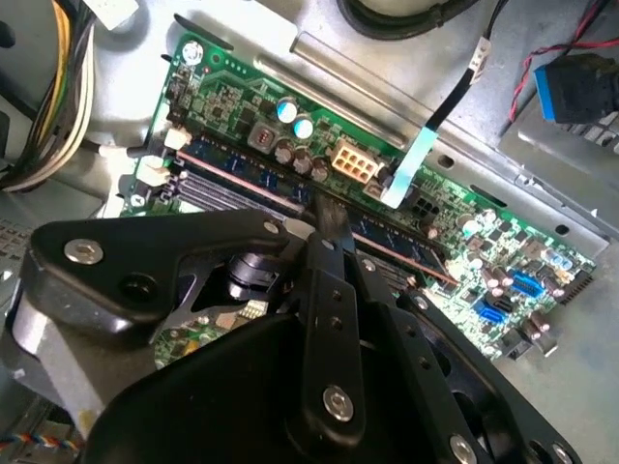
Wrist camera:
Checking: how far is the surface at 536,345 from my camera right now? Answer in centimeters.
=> 23.1 cm
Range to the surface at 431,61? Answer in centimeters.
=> 17.1 cm
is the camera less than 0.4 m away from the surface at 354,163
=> Yep
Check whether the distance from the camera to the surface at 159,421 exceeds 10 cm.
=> Nope
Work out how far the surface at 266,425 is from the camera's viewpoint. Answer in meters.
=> 0.062 m
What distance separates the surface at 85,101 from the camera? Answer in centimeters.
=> 16.1 cm
